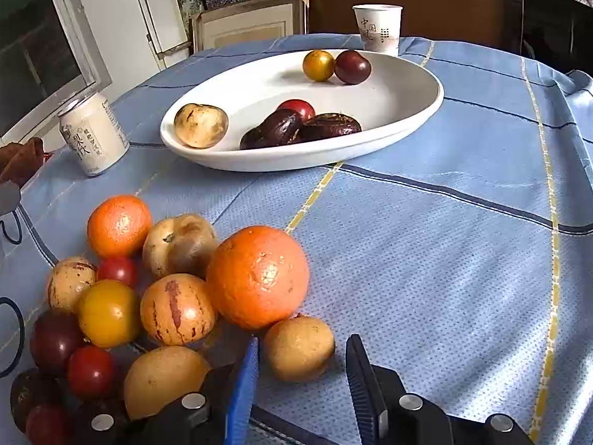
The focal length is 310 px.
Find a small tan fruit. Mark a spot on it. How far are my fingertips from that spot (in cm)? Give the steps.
Where the fingertips would meet: at (306, 350), depth ≈ 12.9 cm
Small tan fruit: at (299, 348), depth ≈ 11.4 cm
Ahead = object depth − fingertip depth = 11.4 − 12.9 = -1.5 cm
Right of the fingertips ≈ -0.3 cm
Down from the fingertips ≈ -0.5 cm
Straight-line distance = √(ahead² + right² + down²) = √((-1.5)² + (-0.3)² + (-0.5)²) = 1.6 cm
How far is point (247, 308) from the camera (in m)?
0.121
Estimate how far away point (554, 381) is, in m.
0.098
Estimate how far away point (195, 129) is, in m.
0.216
